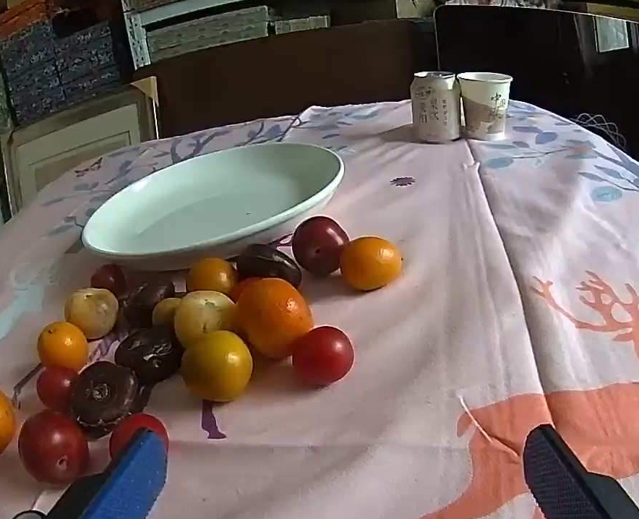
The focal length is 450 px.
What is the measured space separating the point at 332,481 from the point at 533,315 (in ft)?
0.508

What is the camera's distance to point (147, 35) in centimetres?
124.4

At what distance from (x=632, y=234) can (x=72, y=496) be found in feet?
1.277

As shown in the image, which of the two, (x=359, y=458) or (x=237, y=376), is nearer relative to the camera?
(x=359, y=458)

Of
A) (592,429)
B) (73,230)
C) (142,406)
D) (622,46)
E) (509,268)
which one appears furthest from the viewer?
(622,46)

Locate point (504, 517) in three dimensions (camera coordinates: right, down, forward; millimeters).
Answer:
(71, 99, 140)

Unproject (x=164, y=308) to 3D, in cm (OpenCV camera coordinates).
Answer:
(-10.0, 3.0, 27.3)

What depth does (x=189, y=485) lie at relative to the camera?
0.179 meters

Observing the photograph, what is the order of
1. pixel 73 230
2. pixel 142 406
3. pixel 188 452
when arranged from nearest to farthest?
1. pixel 188 452
2. pixel 142 406
3. pixel 73 230

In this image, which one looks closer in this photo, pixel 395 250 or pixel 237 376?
pixel 237 376

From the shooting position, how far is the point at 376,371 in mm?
228

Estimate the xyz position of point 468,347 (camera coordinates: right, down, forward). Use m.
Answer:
(0.081, 0.047, 0.230)

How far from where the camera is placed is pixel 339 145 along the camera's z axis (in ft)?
1.900

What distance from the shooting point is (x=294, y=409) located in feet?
0.701

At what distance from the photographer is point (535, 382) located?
0.200 m

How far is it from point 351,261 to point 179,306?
112 millimetres

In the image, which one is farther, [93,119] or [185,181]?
[93,119]

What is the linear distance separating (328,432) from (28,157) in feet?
5.170

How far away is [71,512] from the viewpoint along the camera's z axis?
0.067 m

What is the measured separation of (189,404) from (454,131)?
1.545ft

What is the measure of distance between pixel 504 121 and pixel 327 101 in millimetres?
831

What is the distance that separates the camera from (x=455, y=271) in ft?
0.976

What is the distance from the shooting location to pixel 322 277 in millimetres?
314
